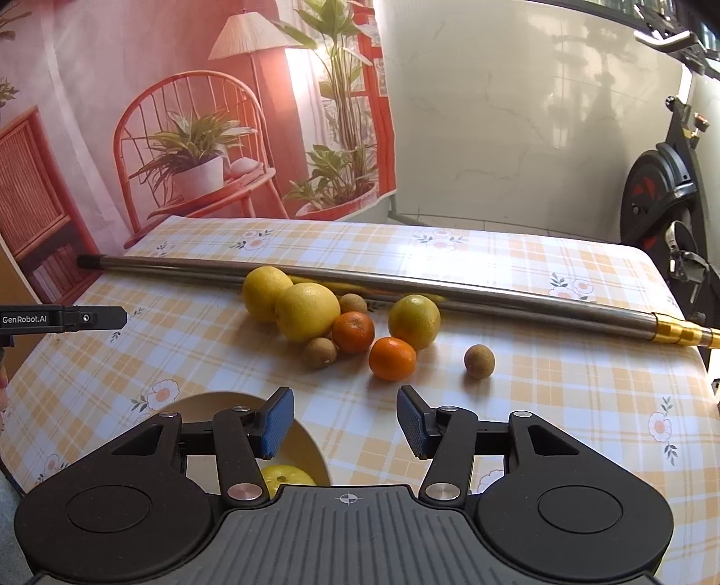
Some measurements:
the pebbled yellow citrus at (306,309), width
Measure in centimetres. 5.8 centimeters
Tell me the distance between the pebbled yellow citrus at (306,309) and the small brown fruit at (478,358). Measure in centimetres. 15.0 centimeters
